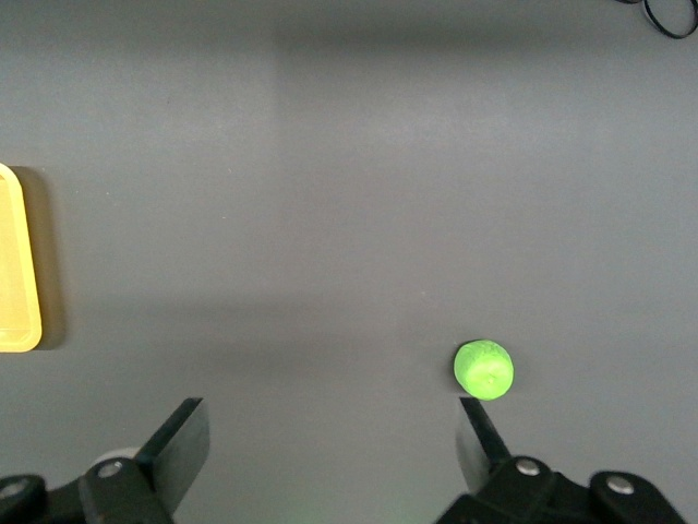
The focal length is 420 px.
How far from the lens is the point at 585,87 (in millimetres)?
531

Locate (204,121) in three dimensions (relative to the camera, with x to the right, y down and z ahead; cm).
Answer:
(-19.5, -18.8, 55.6)

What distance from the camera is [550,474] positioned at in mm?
102

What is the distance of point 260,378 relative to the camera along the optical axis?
61.9 centimetres

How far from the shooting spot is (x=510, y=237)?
0.569m

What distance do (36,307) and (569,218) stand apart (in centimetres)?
75.2

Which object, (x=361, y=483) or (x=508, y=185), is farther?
(x=361, y=483)

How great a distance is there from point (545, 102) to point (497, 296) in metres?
0.260

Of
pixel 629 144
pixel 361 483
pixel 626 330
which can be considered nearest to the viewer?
pixel 629 144

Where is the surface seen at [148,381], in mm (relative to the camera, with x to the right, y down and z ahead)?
(-303, 176, 627)

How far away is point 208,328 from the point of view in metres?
0.608

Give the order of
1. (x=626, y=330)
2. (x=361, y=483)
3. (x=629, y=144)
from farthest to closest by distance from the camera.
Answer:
1. (x=361, y=483)
2. (x=626, y=330)
3. (x=629, y=144)

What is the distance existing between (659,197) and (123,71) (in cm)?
72.3

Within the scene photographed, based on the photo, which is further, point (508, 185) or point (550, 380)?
point (550, 380)

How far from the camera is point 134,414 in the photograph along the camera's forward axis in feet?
2.091

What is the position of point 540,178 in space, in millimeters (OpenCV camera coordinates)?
(248, -112, 553)

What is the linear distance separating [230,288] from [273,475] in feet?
0.985

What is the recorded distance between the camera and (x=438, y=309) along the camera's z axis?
1.937ft

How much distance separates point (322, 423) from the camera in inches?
24.73

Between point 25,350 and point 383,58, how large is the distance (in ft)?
2.106

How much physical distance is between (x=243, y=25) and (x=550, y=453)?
734mm

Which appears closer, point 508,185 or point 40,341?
point 508,185

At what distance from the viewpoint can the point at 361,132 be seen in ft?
1.807
